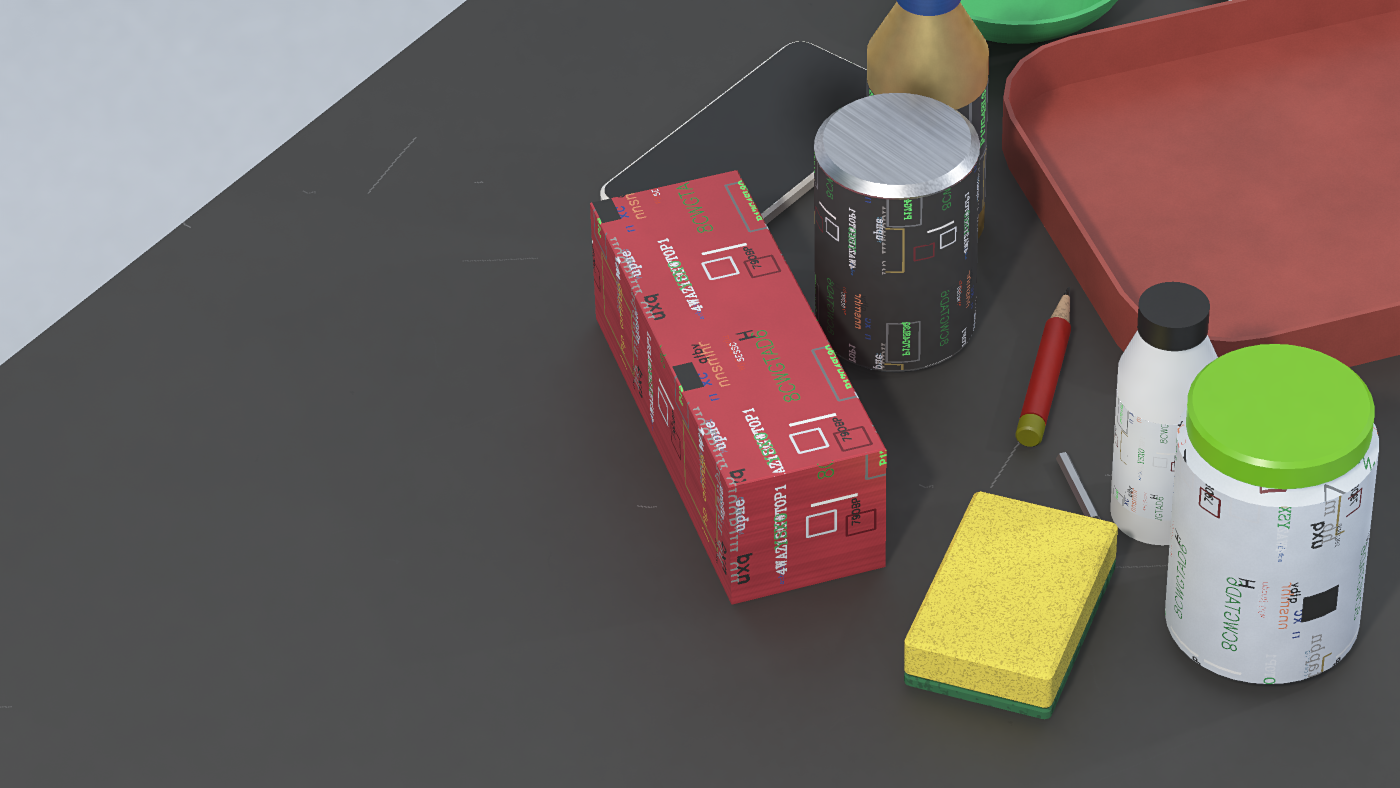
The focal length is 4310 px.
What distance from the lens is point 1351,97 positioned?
2.103m

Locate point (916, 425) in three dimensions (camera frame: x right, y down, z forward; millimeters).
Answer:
(97, 14, 1938)

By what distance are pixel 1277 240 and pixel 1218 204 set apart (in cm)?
3.7

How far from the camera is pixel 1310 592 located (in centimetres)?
177.1

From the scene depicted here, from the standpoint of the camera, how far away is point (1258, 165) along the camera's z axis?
2066mm

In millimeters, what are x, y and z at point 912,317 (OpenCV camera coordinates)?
(96, -34, 1938)

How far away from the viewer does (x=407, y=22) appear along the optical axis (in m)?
3.692

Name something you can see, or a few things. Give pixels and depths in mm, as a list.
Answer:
- jar [1271, 514]: 1740 mm
- sponge [1011, 605]: 1813 mm

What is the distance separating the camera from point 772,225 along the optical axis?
204.6 cm

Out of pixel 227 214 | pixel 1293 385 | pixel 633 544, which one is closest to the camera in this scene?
pixel 1293 385

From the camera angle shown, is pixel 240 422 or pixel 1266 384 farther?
pixel 240 422

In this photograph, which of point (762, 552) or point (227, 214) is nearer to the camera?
point (762, 552)

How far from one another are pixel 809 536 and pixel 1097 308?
0.741 feet

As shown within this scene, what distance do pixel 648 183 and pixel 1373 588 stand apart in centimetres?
41.8

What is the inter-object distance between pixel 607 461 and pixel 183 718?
0.235 m

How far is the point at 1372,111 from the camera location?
209.5 centimetres

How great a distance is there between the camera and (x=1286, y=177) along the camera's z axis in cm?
205.9

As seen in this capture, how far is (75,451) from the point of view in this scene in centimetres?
193.9
